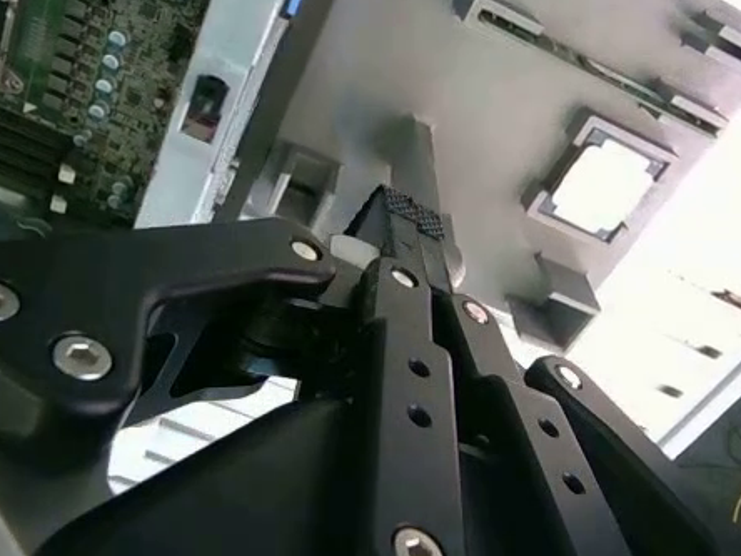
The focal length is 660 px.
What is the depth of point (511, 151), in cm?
36.3
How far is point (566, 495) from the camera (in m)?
0.084
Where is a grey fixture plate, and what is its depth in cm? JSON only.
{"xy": [394, 54], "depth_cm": 33.8}
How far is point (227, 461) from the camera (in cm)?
7.5
